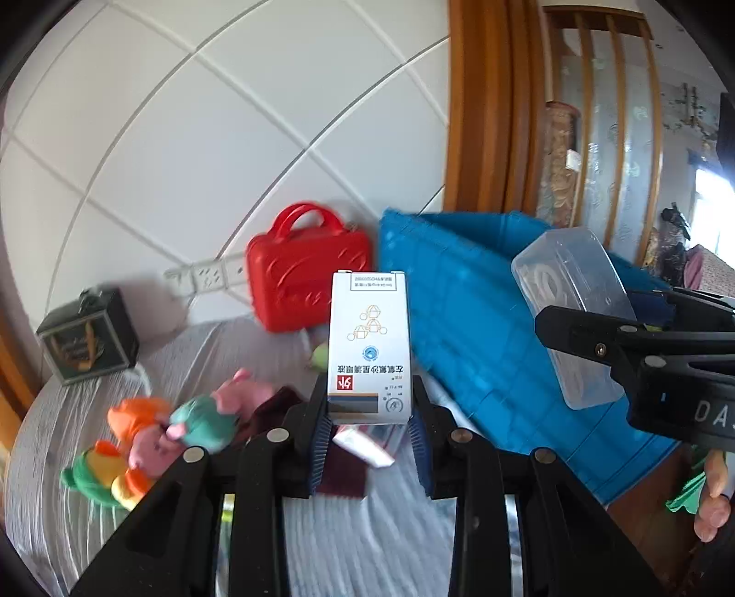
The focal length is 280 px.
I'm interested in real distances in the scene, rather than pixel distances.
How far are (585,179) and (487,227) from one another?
105.5cm

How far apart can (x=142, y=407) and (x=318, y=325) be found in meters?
0.464

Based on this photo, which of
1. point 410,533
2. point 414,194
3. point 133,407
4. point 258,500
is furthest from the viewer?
point 414,194

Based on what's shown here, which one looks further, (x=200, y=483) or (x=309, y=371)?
(x=309, y=371)

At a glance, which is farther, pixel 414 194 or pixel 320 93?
pixel 414 194

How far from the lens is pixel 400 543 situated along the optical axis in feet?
0.921

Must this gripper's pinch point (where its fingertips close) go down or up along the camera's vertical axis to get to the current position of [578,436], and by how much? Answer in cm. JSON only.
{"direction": "down", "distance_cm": 9.9}

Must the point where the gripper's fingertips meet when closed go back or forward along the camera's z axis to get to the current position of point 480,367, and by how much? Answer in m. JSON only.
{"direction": "forward", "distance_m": 0.222}

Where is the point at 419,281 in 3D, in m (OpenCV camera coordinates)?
(0.087, -0.047, 0.454)

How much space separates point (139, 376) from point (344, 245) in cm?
59.2

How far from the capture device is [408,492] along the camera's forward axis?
1.158 ft

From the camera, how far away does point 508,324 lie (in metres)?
0.293

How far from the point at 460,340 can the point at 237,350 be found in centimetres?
50.5

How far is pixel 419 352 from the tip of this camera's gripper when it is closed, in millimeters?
384

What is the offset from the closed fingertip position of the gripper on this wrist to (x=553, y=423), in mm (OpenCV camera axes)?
(211, 92, 116)

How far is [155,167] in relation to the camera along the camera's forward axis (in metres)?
0.456

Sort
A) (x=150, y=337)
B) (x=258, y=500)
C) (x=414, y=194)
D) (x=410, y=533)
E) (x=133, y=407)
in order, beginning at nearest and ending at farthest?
(x=258, y=500)
(x=410, y=533)
(x=133, y=407)
(x=150, y=337)
(x=414, y=194)

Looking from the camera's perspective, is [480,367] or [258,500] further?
[480,367]

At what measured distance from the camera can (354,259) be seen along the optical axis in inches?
25.61

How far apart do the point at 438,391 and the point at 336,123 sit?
69.8 cm

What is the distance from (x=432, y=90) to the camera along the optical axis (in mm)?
688

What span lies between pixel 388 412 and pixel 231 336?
2.178 ft

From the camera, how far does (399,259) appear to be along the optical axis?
497 millimetres

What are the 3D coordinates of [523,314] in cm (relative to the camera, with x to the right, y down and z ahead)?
(17.0, 0.4, 27.0)

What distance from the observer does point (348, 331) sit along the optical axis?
0.379 ft

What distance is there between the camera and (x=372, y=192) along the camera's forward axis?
0.785 metres

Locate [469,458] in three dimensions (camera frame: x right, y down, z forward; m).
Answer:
(0.030, 0.043, 0.069)
